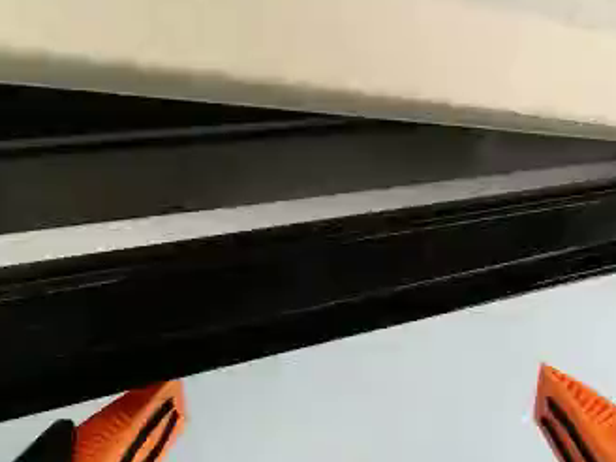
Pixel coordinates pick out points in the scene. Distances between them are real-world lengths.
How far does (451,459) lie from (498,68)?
1.133 metres

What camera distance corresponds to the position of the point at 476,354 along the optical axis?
3.445ft

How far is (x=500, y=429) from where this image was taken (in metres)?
1.070

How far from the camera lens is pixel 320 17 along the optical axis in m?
0.121

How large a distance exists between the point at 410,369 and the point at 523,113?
956 mm

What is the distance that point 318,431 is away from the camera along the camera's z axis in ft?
3.114

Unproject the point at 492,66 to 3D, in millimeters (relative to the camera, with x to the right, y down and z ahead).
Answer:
(55, -49, 134)

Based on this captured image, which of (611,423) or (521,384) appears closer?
(611,423)

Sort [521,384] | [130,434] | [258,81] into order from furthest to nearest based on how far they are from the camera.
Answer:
[521,384] > [130,434] > [258,81]

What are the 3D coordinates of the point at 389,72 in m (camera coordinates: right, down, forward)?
(0.023, -0.043, 0.125)

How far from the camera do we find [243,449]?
908 mm

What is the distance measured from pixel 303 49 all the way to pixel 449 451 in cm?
114.5

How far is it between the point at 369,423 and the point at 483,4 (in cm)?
98.9

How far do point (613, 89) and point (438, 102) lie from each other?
6.9 centimetres

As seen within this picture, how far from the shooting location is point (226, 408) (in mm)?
901

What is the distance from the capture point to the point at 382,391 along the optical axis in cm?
98.7

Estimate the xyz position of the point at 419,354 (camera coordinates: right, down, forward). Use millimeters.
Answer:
(262, 290, 1011)

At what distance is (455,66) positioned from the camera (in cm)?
13.0

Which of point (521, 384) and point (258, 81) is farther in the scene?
point (521, 384)

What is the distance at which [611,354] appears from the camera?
3.818ft

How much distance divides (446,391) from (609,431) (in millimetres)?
999

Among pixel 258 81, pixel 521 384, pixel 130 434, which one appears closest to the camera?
pixel 258 81
